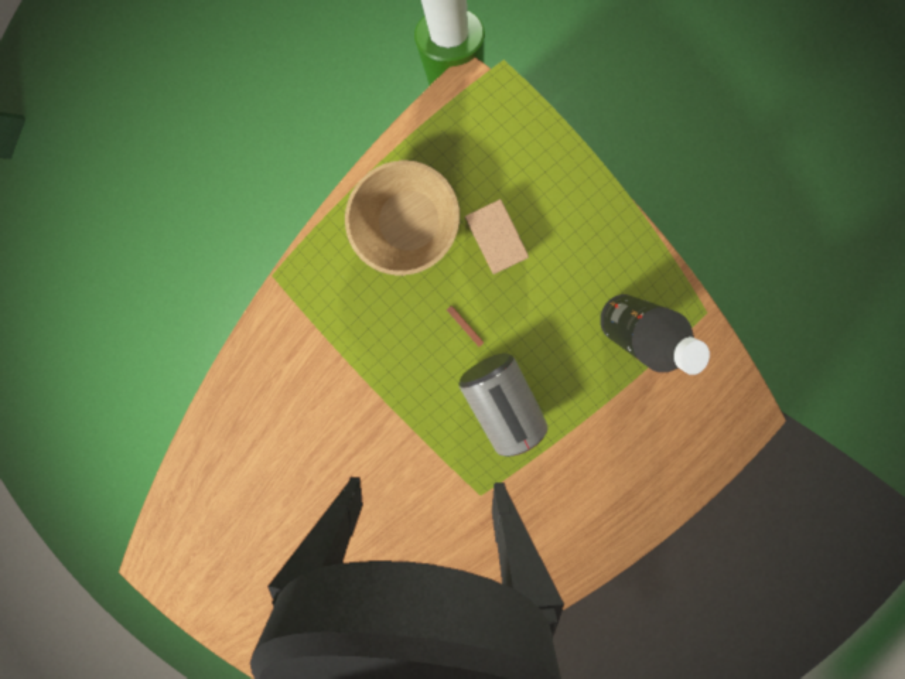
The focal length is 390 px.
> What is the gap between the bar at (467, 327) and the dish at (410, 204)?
7 cm
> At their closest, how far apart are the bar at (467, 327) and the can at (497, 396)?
2 cm
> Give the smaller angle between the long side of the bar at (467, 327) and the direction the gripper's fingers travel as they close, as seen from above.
47°
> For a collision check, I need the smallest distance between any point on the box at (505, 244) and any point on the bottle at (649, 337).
12 cm
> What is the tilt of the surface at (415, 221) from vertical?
90°
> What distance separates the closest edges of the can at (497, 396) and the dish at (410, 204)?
13 cm
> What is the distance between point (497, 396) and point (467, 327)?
10 cm
